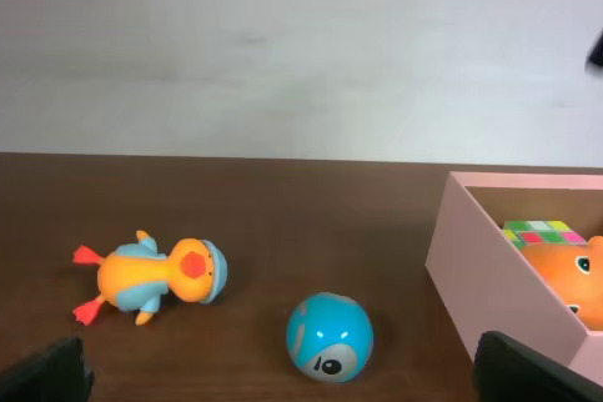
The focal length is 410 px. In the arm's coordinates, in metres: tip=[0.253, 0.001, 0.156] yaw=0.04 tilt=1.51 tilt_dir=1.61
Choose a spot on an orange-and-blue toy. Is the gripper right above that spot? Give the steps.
Orange-and-blue toy: pixel (139, 272)
Where the gripper would land: below the picture
Offset right in the picture ≈ -0.109 m
Offset up in the picture ≈ 0.180 m
Picture right, in the arm's axes = (cos(yaw), sin(yaw)) = (cos(0.04), sin(0.04)) = (0.999, 0.040)
Picture up, in the arm's axes = (-sin(yaw), cos(yaw)) = (-0.040, 0.999)
Move = offset right × picture right + offset up × picture up = -0.109 × (0.999, 0.040) + 0.180 × (-0.040, 0.999) = (-0.116, 0.175) m
Target = tip + move = (0.253, 0.001) + (-0.116, 0.175) = (0.137, 0.176) m
Distance to move = √((-0.116)² + 0.175²) = 0.210 m
Lined up (within 0.02 m)? 0.210 ≥ 0.02, so no
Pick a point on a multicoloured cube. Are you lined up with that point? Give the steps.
Multicoloured cube: pixel (524, 231)
Where the gripper would land: below the picture
Offset right in the picture ≈ 0.212 m
Offset up in the picture ≈ 0.233 m
Picture right, in the arm's axes = (cos(yaw), sin(yaw)) = (cos(0.04), sin(0.04)) = (0.999, 0.040)
Picture up, in the arm's axes = (-sin(yaw), cos(yaw)) = (-0.040, 0.999)
Move = offset right × picture right + offset up × picture up = 0.212 × (0.999, 0.040) + 0.233 × (-0.040, 0.999) = (0.202, 0.241) m
Target = tip + move = (0.253, 0.001) + (0.202, 0.241) = (0.455, 0.242) m
Distance to move = √(0.202² + 0.241²) = 0.314 m
Lined up (within 0.02 m)? 0.314 ≥ 0.02, so no
